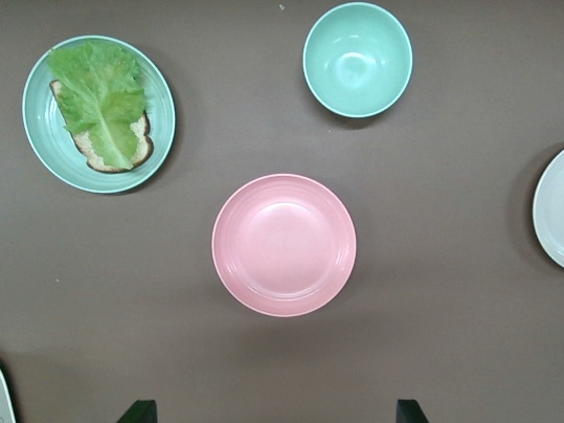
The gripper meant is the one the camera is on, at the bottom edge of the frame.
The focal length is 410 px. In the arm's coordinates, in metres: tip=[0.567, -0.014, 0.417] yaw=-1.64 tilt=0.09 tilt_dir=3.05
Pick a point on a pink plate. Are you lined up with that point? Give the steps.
Pink plate: at (283, 236)
Going straight down, the gripper lands at: (297, 246)
Error right in the picture ~ -0.019 m
Error up in the picture ~ 0.017 m
Picture right, in the arm's axes = (cos(yaw), sin(yaw)) = (cos(-1.64), sin(-1.64)) = (-0.069, -0.998)
Picture up, in the arm's axes = (-sin(yaw), cos(yaw)) = (0.998, -0.069)
Move = error right * picture right + error up * picture up = -0.019 * (-0.069, -0.998) + 0.017 * (0.998, -0.069) = (0.018, 0.018) m
New position = tip + move = (0.567, -0.014) + (0.018, 0.018) = (0.585, 0.004) m
Distance to move = sqrt(0.018**2 + 0.018**2) = 0.025 m
Lined up (within 0.02 m)? 0.025 >= 0.02, so no
